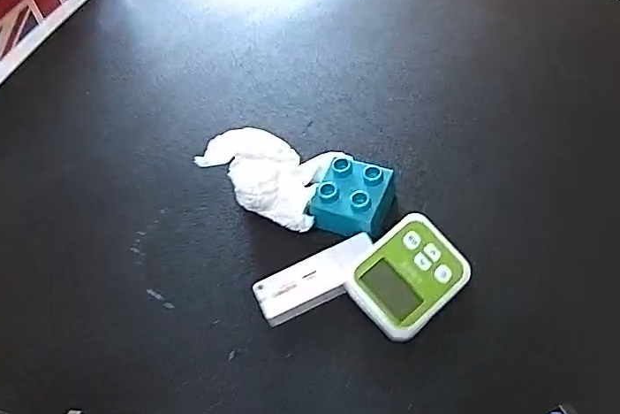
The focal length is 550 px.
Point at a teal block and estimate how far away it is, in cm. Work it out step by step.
Location: (352, 198)
Opposite edges: (316, 189), (390, 208)
Span in the image = √((390 − 316)² + (208 − 189)²) = 76 px
True span ≈ 3.5 cm
Depth = focal length × true span / span in the image = 550 × 3.5 / 76 = 25.3 cm
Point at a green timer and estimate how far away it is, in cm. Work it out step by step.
Location: (412, 273)
Opposite edges: (368, 315), (446, 239)
Span in the image = √((446 − 368)² + (315 − 239)²) = 109 px
True span ≈ 4.8 cm
Depth = focal length × true span / span in the image = 550 × 4.8 / 109 = 24.2 cm
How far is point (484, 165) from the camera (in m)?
0.268
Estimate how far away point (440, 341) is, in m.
0.227
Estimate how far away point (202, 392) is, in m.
0.233
